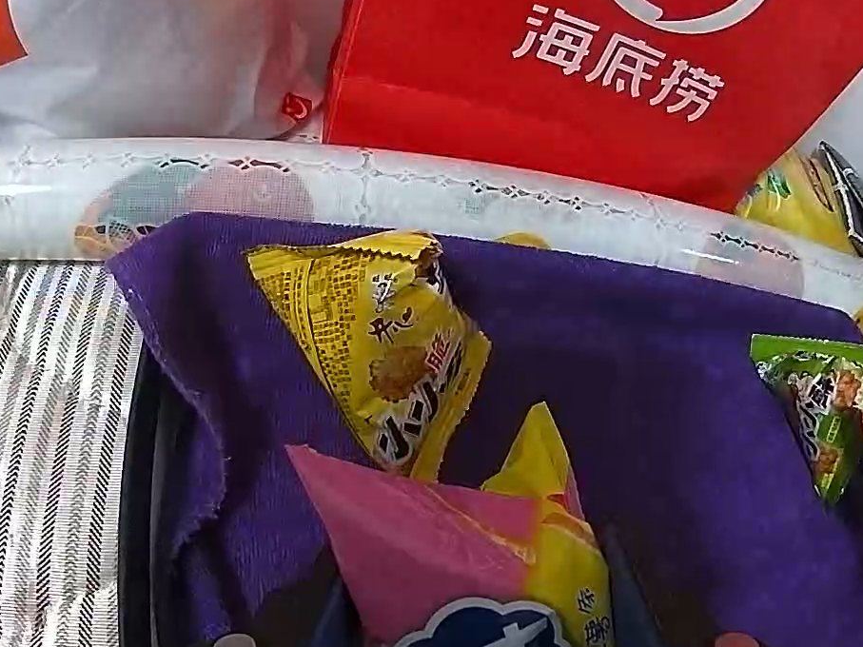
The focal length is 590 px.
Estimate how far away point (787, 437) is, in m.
0.249
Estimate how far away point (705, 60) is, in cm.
21.0
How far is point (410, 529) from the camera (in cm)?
9.4
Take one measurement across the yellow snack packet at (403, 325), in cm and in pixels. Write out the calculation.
Physical span ≈ 4.4 cm
Edge pixels: (319, 379), (449, 296)
Span in pixels = √((449 - 319)² + (379 - 296)²) = 154 px
